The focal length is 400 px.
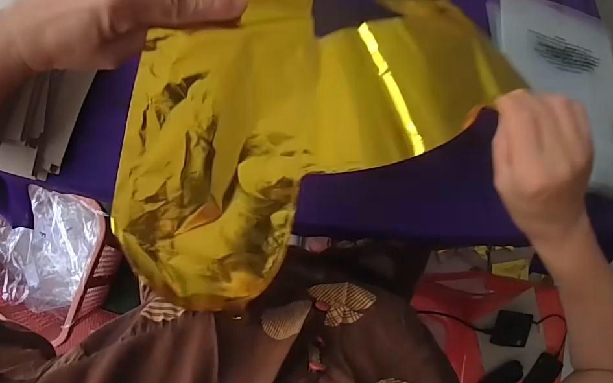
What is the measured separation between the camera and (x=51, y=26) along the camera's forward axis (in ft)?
0.58

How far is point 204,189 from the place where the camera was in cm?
23.5

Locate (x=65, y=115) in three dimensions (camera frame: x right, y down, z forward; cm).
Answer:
(-24.4, -6.8, 34.5)

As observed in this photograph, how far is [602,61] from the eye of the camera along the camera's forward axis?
43.3 cm

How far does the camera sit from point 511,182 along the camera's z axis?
0.27m

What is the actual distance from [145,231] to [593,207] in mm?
473

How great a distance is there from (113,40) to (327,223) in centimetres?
26.5

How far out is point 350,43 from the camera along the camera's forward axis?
253 millimetres

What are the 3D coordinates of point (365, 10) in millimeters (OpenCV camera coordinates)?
(43, -127, 259)

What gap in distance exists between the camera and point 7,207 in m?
0.49

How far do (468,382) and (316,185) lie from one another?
618 mm

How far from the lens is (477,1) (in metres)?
0.44

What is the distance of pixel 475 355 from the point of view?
2.352 ft

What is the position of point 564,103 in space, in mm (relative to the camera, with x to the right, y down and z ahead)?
(196, -56, 249)

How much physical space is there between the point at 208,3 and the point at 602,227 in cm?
50.2

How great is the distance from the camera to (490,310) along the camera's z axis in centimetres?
74.8
